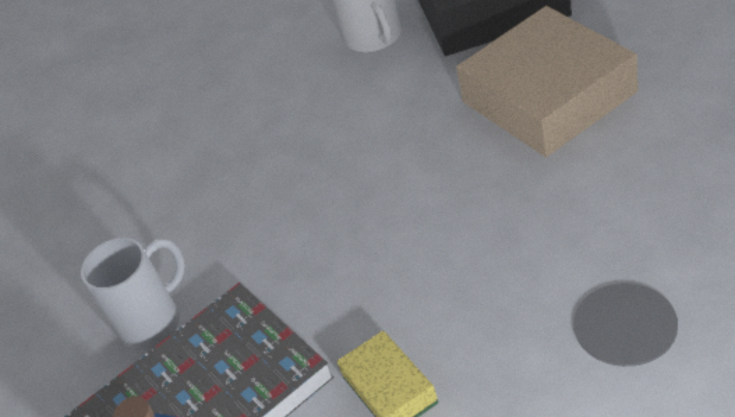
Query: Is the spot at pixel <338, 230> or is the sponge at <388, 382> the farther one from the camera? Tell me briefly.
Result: That would be the spot at pixel <338, 230>.
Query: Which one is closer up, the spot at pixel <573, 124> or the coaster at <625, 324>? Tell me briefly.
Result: The coaster at <625, 324>.
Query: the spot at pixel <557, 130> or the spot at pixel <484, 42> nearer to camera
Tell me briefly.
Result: The spot at pixel <557, 130> is in front.
